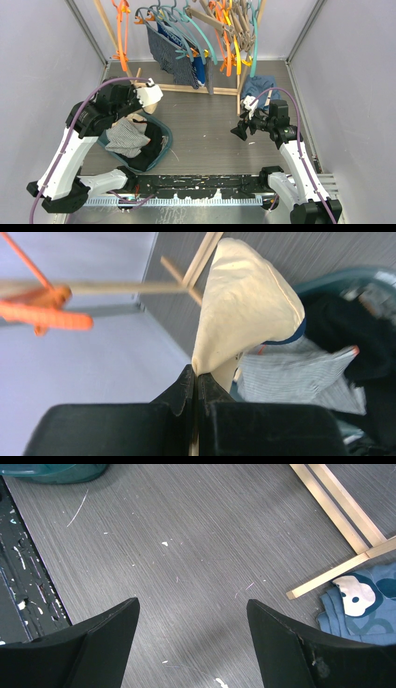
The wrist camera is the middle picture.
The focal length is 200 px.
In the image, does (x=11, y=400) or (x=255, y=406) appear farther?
(x=11, y=400)

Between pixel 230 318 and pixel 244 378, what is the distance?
299 millimetres

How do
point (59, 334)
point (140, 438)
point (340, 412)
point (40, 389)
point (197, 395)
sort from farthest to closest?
point (59, 334), point (40, 389), point (340, 412), point (197, 395), point (140, 438)

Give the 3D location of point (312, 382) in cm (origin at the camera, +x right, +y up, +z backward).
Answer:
(18.4, -6.0, -32.2)

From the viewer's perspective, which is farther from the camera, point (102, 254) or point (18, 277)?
point (102, 254)

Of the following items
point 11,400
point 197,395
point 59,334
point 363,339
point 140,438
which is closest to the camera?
point 140,438

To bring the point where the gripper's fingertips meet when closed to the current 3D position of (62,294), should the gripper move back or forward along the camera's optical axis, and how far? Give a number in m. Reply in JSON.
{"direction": "forward", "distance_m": 0.049}

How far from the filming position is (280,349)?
0.344m

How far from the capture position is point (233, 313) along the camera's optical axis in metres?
0.137

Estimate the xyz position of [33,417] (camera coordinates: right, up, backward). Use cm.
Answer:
(-34.2, -15.1, -41.5)

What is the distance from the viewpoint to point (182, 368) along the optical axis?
69.1cm

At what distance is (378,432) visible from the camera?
262 millimetres

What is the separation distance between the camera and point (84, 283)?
1.201ft

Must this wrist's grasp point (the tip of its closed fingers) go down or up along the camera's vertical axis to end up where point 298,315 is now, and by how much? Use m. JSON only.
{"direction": "up", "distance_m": 0.041}

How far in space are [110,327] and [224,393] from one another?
26.79 inches

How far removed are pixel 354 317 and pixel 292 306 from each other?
18.6 cm

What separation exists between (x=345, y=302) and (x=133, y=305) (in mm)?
701

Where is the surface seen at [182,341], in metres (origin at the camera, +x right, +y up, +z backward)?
(-0.048, 0.011, -0.654)

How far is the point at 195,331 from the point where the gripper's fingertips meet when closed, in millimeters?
461

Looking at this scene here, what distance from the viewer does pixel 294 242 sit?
15.11 inches

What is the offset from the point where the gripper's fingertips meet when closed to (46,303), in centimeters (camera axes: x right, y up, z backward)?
(-13.5, 5.6, -3.3)

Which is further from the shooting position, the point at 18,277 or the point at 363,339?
the point at 18,277

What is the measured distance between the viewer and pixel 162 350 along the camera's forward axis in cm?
71.6

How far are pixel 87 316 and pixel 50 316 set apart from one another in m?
0.028

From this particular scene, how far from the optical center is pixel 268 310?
149 mm

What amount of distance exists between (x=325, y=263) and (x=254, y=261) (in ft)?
0.930

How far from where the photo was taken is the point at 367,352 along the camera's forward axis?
0.261 metres
